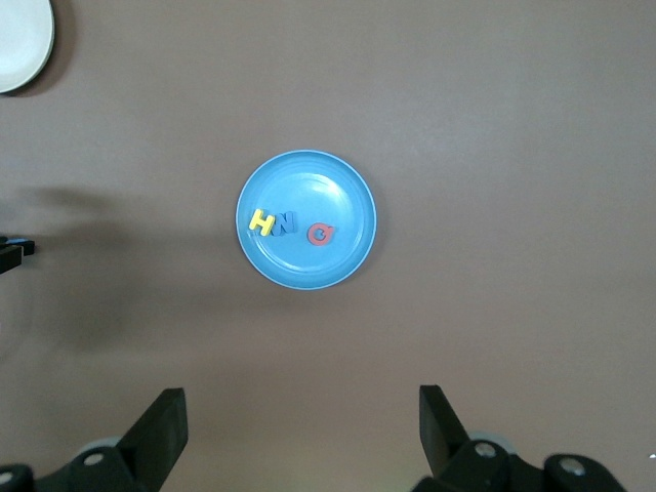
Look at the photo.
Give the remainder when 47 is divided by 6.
5
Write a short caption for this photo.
Toy letters on a plate
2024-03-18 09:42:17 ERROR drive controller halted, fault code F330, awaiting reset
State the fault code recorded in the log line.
F330
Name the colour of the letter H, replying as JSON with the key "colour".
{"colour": "yellow"}
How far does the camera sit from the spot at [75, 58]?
Approx. 55.5 centimetres
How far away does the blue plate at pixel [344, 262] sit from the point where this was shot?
Approx. 57.8 centimetres
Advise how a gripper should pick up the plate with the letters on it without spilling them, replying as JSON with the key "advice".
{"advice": "Grip it by the rim, keep it level and lift slowly so the loose letters don't slide off."}
